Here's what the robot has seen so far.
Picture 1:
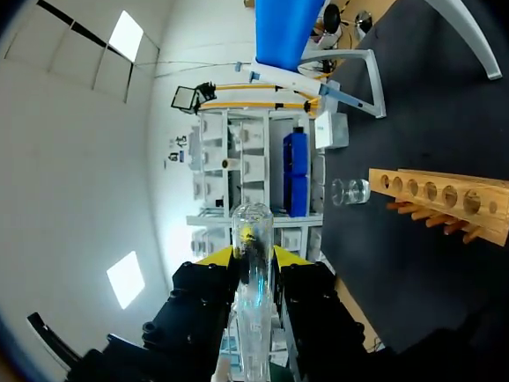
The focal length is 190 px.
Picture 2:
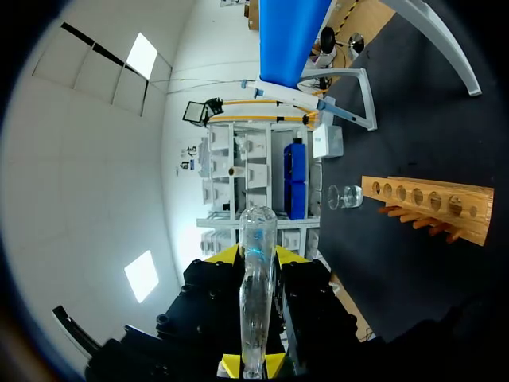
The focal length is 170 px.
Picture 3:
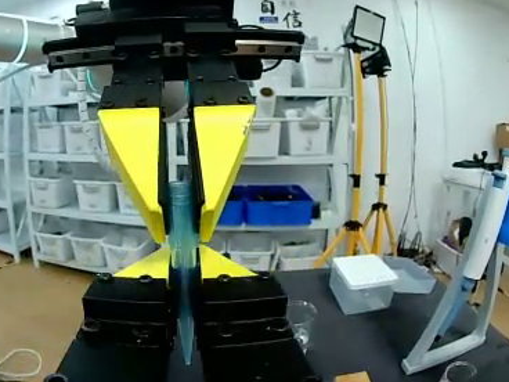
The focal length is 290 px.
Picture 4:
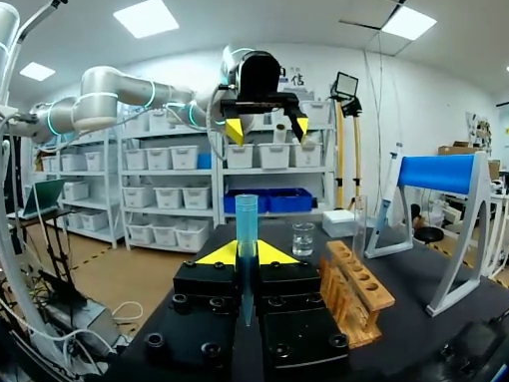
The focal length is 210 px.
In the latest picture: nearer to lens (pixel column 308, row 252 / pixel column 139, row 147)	pixel column 308, row 252
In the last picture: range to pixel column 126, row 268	1.73 m
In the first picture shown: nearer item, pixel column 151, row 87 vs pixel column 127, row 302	pixel column 127, row 302
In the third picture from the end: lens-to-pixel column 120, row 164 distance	1.49 m
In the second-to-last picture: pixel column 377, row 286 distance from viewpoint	0.49 m
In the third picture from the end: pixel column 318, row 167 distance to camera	2.06 m
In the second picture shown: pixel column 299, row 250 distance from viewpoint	1.96 m
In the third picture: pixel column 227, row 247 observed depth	2.13 m
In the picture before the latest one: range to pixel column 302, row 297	0.57 m
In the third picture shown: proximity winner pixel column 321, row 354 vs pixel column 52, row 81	pixel column 321, row 354
